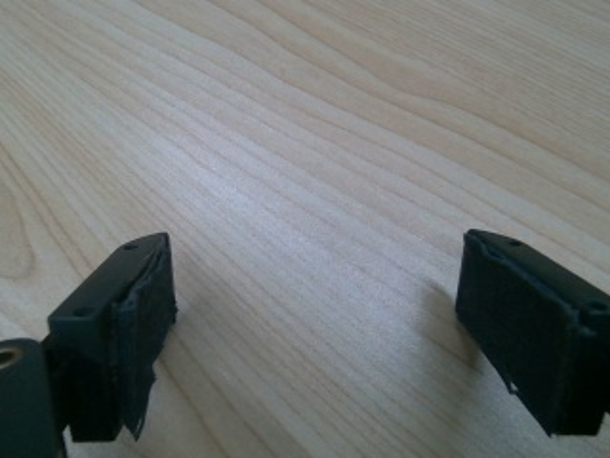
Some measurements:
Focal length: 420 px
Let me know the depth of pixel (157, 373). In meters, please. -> 0.10
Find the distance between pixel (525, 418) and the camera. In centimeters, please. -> 10
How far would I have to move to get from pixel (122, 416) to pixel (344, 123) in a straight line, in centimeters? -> 11
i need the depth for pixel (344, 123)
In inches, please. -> 6
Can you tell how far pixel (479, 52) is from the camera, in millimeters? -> 167
